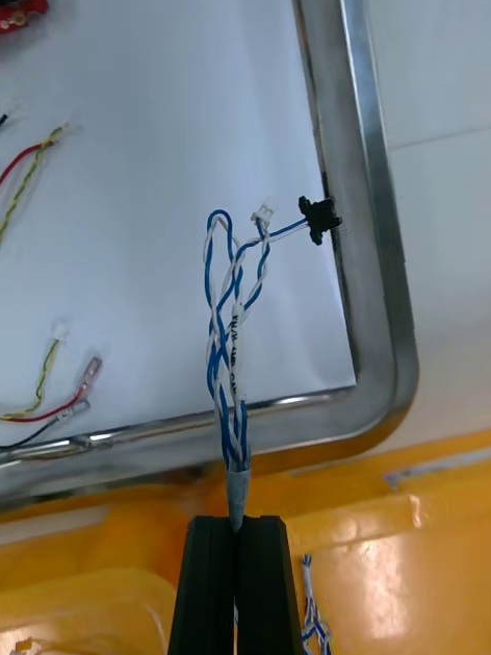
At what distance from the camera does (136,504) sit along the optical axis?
215 millimetres

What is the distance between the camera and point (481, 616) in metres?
0.237

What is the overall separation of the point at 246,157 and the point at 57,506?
19.1cm

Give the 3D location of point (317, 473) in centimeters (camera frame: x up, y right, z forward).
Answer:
(-7.6, 3.8, 21.3)

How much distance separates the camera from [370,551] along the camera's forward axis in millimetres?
229

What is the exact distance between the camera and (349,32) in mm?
168

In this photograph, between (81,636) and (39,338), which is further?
(81,636)

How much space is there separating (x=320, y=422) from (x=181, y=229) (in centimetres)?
11.6

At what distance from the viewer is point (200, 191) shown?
0.201m

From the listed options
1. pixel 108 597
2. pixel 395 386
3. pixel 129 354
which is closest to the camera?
pixel 108 597

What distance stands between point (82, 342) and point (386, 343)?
0.148 meters

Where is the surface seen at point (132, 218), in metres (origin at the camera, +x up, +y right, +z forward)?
(0.054, -0.055, 0.201)

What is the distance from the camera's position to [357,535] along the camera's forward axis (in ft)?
0.513

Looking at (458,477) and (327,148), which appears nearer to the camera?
(458,477)

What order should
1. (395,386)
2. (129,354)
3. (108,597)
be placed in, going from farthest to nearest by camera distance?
1. (129,354)
2. (395,386)
3. (108,597)

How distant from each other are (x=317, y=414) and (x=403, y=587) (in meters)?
0.121

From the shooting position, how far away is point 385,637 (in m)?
0.236

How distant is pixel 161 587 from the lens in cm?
15.6

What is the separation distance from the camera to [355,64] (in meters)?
0.169

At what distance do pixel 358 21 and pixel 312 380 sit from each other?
0.525 ft

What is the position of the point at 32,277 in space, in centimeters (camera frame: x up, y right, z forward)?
(2.5, -10.6, 20.2)

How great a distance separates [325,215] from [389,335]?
68 millimetres

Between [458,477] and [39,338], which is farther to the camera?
[39,338]
